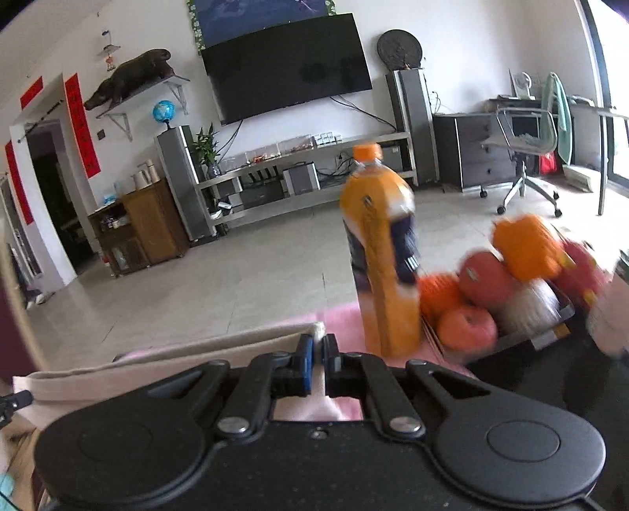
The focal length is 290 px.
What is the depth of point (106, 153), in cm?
195.3
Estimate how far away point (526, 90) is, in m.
1.631
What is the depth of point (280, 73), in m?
1.802
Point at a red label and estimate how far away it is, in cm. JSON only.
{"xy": [92, 167], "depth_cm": 200.0}
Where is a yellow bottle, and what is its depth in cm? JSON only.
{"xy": [376, 199], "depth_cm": 30.6}
